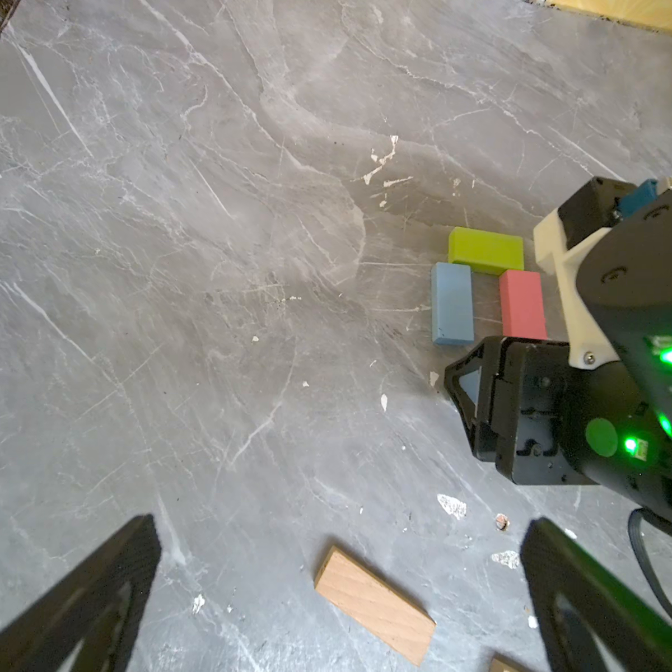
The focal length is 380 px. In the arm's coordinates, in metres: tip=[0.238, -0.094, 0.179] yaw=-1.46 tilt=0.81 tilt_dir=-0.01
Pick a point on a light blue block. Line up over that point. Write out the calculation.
Light blue block: pixel (451, 276)
Going straight down, the gripper lands at: (302, 491)
Gap right in the image ≈ 0.116 m
Gap up in the image ≈ 0.150 m
Image right, in the arm's axes = (cos(yaw), sin(yaw)) = (cos(-1.46), sin(-1.46)) = (0.111, -0.994)
Image up, in the arm's axes = (-sin(yaw), cos(yaw)) = (0.994, 0.111)
Move = gap right · image right + gap up · image up = 0.116 · (0.111, -0.994) + 0.150 · (0.994, 0.111) = (0.162, -0.099) m
Target = tip + move = (0.238, -0.094) + (0.162, -0.099) = (0.400, -0.193) m
Length of the move = √(0.162² + (-0.099)²) = 0.190 m
Lined up before moving (within 0.02 m)? 0.190 ≥ 0.02, so no
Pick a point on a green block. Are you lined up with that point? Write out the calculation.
Green block: pixel (485, 250)
Going straight down, the gripper lands at: (302, 491)
Gap right in the image ≈ 0.147 m
Gap up in the image ≈ 0.174 m
Image right, in the arm's axes = (cos(yaw), sin(yaw)) = (cos(-1.46), sin(-1.46)) = (0.111, -0.994)
Image up, in the arm's axes = (-sin(yaw), cos(yaw)) = (0.994, 0.111)
Move = gap right · image right + gap up · image up = 0.147 · (0.111, -0.994) + 0.174 · (0.994, 0.111) = (0.189, -0.127) m
Target = tip + move = (0.238, -0.094) + (0.189, -0.127) = (0.427, -0.221) m
Length of the move = √(0.189² + (-0.127)²) = 0.228 m
Lined up (within 0.02 m)? 0.228 ≥ 0.02, so no
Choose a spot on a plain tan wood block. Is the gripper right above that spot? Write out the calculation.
Plain tan wood block: pixel (347, 584)
Going straight down, the gripper lands at: (302, 491)
Gap right in the image ≈ 0.029 m
Gap up in the image ≈ -0.048 m
Image right, in the arm's axes = (cos(yaw), sin(yaw)) = (cos(-1.46), sin(-1.46)) = (0.111, -0.994)
Image up, in the arm's axes = (-sin(yaw), cos(yaw)) = (0.994, 0.111)
Move = gap right · image right + gap up · image up = 0.029 · (0.111, -0.994) + (-0.048) · (0.994, 0.111) = (-0.044, -0.034) m
Target = tip + move = (0.238, -0.094) + (-0.044, -0.034) = (0.194, -0.128) m
Length of the move = √((-0.044)² + (-0.034)²) = 0.056 m
Lined up (within 0.02 m)? 0.056 ≥ 0.02, so no
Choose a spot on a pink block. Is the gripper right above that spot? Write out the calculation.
Pink block: pixel (518, 283)
Going straight down, the gripper lands at: (302, 491)
Gap right in the image ≈ 0.171 m
Gap up in the image ≈ 0.146 m
Image right, in the arm's axes = (cos(yaw), sin(yaw)) = (cos(-1.46), sin(-1.46)) = (0.111, -0.994)
Image up, in the arm's axes = (-sin(yaw), cos(yaw)) = (0.994, 0.111)
Move = gap right · image right + gap up · image up = 0.171 · (0.111, -0.994) + 0.146 · (0.994, 0.111) = (0.164, -0.154) m
Target = tip + move = (0.238, -0.094) + (0.164, -0.154) = (0.402, -0.248) m
Length of the move = √(0.164² + (-0.154)²) = 0.225 m
Lined up (within 0.02 m)? 0.225 ≥ 0.02, so no
